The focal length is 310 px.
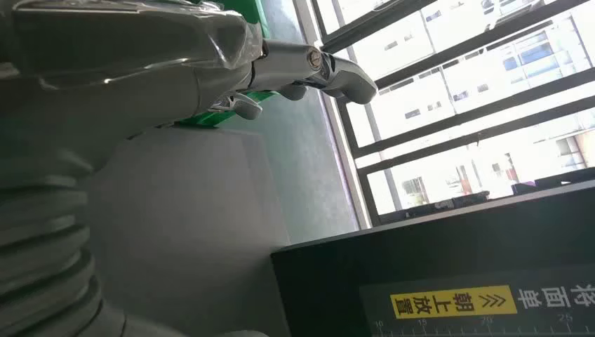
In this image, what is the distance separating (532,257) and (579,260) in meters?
0.024

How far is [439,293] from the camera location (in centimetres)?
24.0

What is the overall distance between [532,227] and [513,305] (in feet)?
0.191

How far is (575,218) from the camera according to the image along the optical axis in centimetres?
19.4

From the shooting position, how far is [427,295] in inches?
9.66

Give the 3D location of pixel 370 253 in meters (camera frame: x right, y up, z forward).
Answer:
(0.065, -0.074, 0.273)

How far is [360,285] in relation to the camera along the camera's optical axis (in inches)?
10.92

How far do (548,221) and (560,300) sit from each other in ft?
0.172

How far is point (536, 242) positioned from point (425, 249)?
7.3cm

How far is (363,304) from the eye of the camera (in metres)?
0.277

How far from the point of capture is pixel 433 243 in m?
0.242

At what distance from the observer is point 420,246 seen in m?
0.248

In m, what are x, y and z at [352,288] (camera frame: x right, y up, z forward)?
(0.051, -0.109, 0.282)

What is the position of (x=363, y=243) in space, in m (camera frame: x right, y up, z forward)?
(0.060, -0.066, 0.276)

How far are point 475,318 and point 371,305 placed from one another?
82 mm

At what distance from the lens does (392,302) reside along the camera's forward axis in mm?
261

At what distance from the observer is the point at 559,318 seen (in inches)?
7.87

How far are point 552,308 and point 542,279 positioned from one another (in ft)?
0.064
